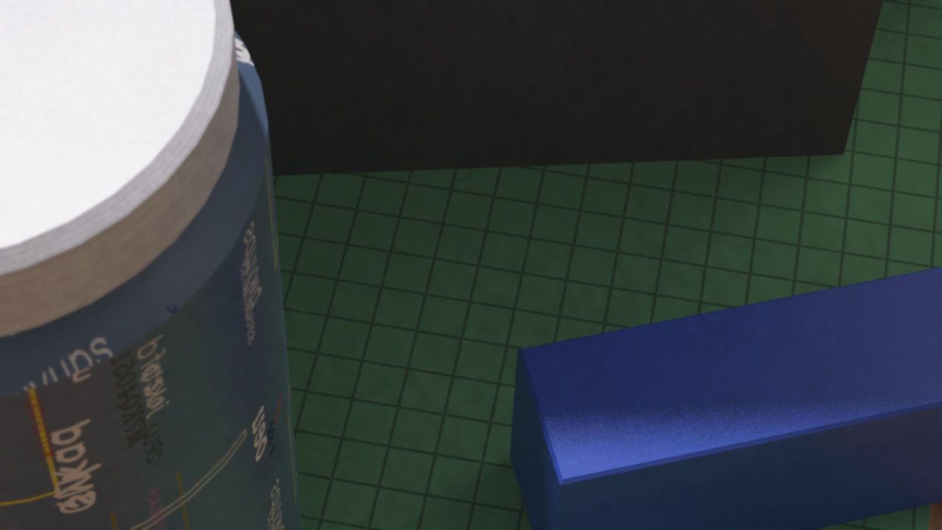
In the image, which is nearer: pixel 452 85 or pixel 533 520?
pixel 533 520

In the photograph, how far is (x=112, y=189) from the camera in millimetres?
234

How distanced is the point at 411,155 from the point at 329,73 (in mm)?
29

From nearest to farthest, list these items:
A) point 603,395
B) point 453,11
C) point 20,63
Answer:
point 20,63 → point 603,395 → point 453,11

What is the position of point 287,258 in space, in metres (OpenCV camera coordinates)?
(-0.035, -0.001, 0.408)

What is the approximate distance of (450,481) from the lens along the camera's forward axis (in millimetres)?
380

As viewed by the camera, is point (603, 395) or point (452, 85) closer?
point (603, 395)

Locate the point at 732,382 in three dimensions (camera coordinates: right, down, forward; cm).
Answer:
(4.3, 1.9, 35.2)

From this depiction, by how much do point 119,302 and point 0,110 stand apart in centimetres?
2.6

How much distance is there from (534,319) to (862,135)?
0.08 m

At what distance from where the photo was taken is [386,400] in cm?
39.0

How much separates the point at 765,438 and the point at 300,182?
0.388 ft

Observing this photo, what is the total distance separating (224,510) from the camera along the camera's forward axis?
29.2 cm

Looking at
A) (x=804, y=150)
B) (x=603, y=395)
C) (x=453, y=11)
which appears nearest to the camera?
(x=603, y=395)

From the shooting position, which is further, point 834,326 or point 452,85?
point 452,85

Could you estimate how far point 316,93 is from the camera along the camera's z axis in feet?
1.32

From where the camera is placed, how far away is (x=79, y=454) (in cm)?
25.7

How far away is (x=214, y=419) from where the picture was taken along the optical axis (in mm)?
274

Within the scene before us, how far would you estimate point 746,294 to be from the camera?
0.41m

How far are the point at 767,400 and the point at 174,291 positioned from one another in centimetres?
13.1

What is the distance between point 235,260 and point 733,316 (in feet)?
0.41

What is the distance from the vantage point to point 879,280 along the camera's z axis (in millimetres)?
365

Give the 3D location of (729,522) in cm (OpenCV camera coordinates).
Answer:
(4.4, 4.4, 36.5)
